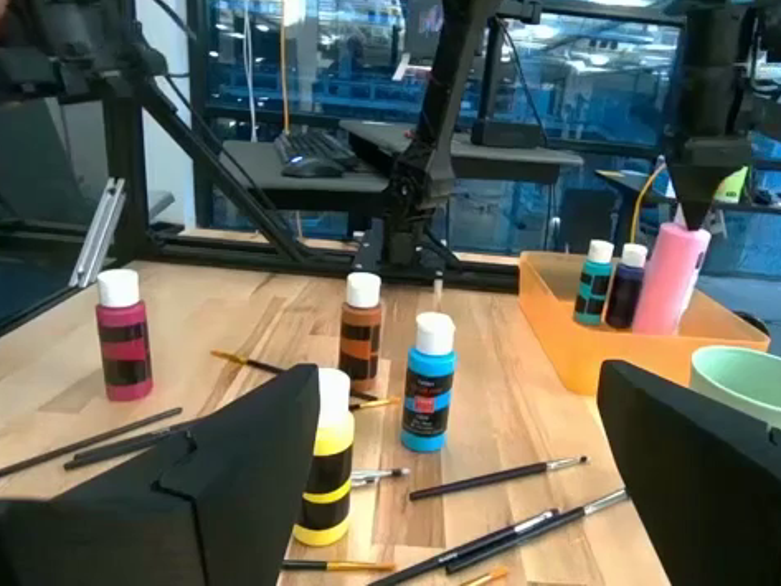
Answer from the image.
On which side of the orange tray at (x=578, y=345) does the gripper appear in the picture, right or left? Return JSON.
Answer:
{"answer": "left"}
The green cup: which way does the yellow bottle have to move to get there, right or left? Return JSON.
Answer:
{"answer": "right"}
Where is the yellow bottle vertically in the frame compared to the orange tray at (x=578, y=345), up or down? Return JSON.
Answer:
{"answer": "down"}
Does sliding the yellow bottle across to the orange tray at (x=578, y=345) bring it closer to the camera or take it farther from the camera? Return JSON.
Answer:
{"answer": "farther"}
